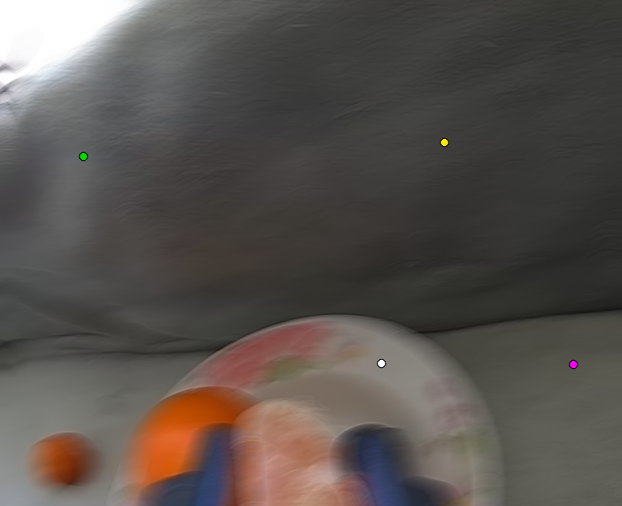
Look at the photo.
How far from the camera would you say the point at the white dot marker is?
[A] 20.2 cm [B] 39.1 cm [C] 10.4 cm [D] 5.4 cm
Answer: A
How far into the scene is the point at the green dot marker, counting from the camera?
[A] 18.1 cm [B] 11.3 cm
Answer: A
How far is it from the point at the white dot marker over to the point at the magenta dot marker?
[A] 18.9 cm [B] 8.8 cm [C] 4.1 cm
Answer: B
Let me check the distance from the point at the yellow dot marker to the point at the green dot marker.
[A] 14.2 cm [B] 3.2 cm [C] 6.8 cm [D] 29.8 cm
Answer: A
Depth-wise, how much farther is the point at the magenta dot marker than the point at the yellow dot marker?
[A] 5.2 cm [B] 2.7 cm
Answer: B
